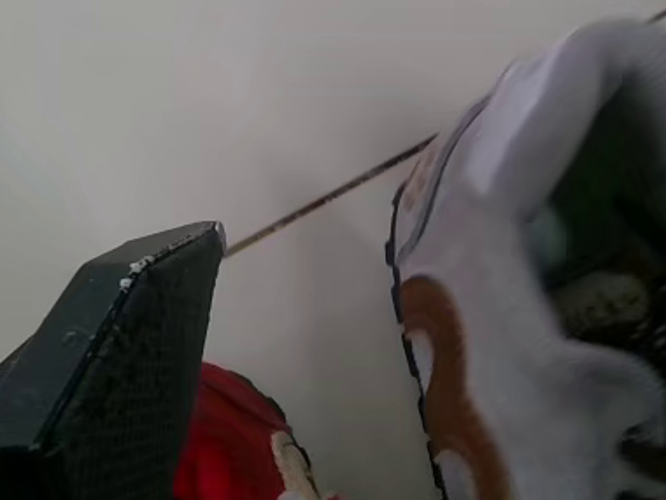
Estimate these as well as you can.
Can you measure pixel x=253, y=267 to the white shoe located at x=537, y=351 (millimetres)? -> About 76 millimeters.
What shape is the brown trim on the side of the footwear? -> Curved and wavy
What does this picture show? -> It shows a close view of a white and brown shoe and part of a red item on a pale surface, with a dark gripper finger nearby.
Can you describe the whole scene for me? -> A white shoe with brown trim and a dark sole edge sits on the right against a plain pale surface crossed by a thin dark line. A dark gripper finger comes in from the lower left. Part of a red item with a beige piece shows at the bottom.
